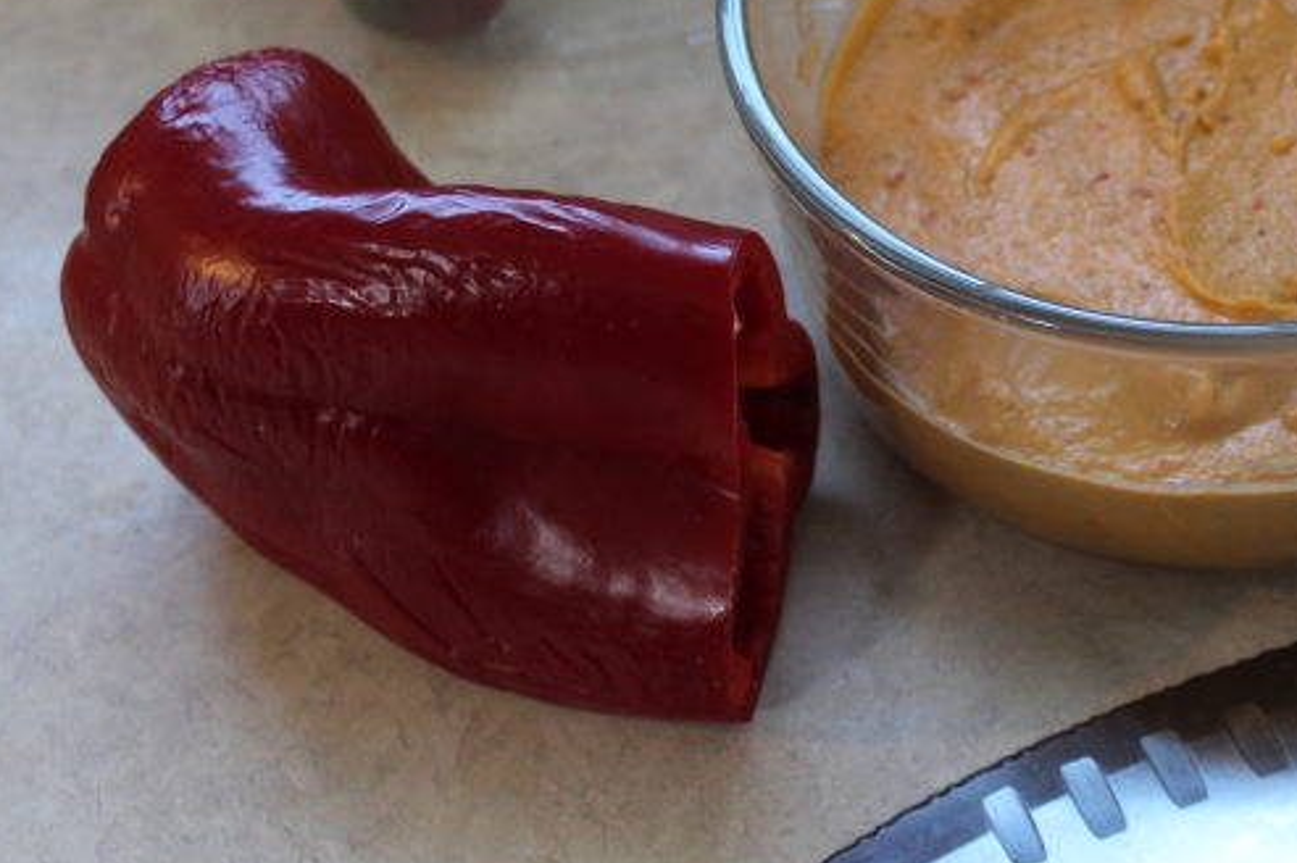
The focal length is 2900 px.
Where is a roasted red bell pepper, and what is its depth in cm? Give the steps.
Pixel: (456, 393)
Endpoints: (93, 177), (782, 588)
Apparent size = sqrt((782 - 93)^2 + (588 - 177)^2) = 802 px
Actual size: about 10.9 cm
Depth = focal length * actual size / apparent size = 2900 * 10.9 / 802 = 39.4 cm
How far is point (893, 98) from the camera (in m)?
0.437
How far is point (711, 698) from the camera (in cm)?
39.6
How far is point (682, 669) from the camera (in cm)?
39.3
